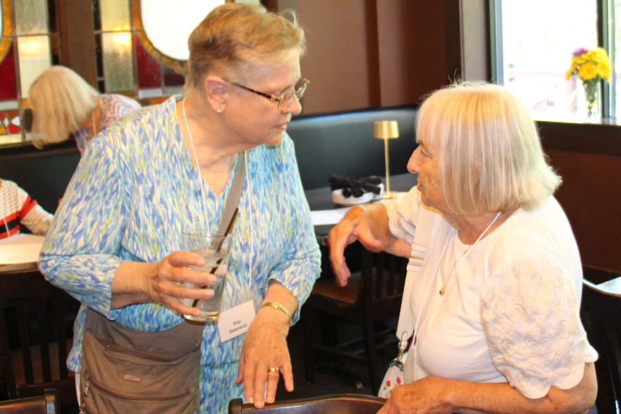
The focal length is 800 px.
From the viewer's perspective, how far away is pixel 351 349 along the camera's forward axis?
4326 mm

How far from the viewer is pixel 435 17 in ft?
20.4

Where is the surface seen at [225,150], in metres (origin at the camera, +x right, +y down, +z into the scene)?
(-0.18, -0.12, 1.75)

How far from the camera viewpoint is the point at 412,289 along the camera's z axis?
178cm

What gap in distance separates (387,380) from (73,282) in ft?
2.30

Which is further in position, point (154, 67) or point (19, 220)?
point (154, 67)

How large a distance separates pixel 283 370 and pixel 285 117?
0.53m

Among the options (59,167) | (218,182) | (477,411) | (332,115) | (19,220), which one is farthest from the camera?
(332,115)

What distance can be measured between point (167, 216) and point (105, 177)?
150 mm

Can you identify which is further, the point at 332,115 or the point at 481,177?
the point at 332,115

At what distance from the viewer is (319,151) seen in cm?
563

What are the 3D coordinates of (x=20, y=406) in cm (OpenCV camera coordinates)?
(-54, 37, 155)

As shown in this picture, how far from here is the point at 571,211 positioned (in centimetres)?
527

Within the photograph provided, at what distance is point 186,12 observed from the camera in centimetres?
549

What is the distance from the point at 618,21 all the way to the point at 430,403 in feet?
14.2

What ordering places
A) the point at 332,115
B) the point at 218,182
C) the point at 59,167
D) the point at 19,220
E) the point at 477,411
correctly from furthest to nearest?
the point at 332,115 > the point at 59,167 > the point at 19,220 > the point at 218,182 > the point at 477,411

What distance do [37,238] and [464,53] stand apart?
3521mm

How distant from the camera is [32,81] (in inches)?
198

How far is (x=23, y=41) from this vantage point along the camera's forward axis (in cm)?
499

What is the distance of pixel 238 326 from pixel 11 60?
12.5 feet

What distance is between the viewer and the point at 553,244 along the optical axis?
1.49 meters

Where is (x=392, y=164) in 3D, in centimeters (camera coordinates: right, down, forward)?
(63, -33, 609)
